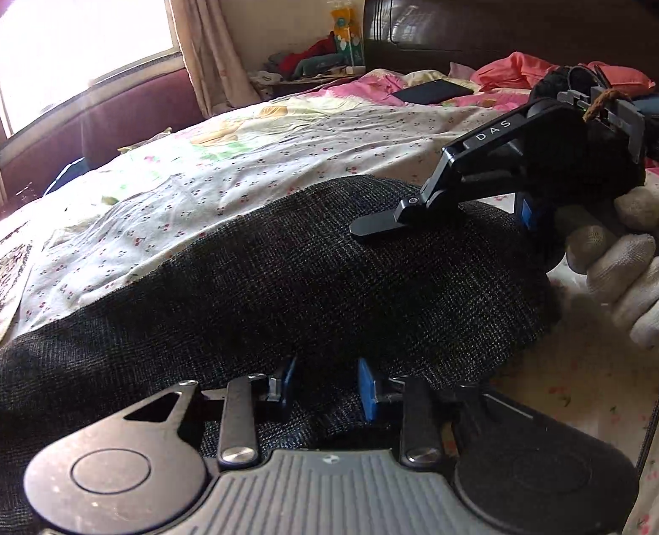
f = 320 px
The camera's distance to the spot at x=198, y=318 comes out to 161 mm.
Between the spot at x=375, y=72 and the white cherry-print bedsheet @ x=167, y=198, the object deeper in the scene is the spot at x=375, y=72.
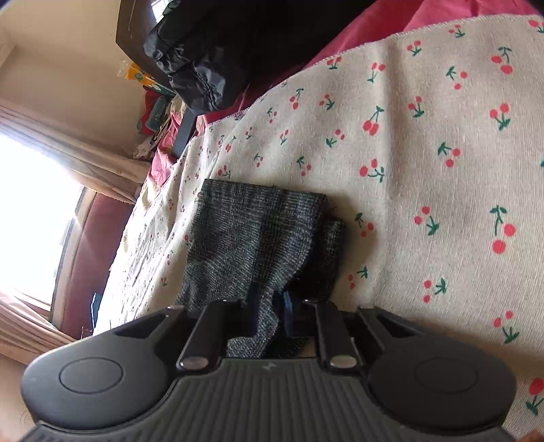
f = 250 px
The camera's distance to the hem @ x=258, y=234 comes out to 158 mm.
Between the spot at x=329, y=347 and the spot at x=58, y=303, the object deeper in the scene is the spot at x=58, y=303.
